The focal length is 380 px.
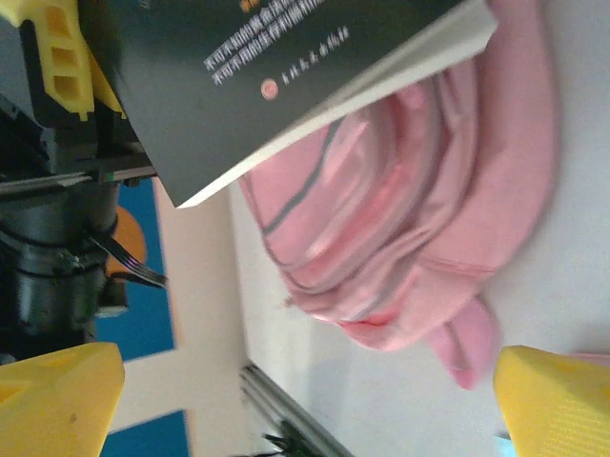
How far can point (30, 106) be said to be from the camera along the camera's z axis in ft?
0.471

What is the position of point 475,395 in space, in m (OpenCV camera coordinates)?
(0.125, 0.122, 0.271)

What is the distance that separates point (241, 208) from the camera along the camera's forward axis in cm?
68.5

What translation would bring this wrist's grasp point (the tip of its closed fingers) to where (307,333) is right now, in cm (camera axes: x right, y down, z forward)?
(0.4, 10.8, 41.1)

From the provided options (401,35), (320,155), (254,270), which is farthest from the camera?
(254,270)

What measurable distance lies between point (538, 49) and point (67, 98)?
22.7 cm

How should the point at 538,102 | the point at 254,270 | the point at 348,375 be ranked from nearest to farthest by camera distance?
the point at 538,102 → the point at 348,375 → the point at 254,270

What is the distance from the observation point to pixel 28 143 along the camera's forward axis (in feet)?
0.542

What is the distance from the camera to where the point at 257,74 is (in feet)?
0.407

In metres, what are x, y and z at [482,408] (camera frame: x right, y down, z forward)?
(0.128, 0.129, 0.265)

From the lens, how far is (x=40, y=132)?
162mm

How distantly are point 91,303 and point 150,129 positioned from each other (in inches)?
5.44

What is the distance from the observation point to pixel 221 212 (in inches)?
31.06

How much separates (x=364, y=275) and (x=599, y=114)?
6.39 inches

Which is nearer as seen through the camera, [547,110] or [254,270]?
[547,110]

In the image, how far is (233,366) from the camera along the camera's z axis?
80.4cm

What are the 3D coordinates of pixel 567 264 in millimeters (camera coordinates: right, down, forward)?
(146, 20, 205)

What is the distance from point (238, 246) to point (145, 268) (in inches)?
19.42

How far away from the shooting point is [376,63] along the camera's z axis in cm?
11.0

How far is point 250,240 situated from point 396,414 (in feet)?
1.287

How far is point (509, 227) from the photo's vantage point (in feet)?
0.686

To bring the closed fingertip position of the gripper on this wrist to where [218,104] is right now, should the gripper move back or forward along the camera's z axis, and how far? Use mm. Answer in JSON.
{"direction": "forward", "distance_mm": 38}

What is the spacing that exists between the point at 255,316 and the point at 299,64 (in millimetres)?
614

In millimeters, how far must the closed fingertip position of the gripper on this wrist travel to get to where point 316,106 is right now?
77

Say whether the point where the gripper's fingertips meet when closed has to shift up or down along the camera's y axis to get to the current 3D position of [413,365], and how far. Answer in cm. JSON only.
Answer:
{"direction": "down", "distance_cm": 8.6}

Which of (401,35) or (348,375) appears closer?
(401,35)

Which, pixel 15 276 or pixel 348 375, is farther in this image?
pixel 348 375
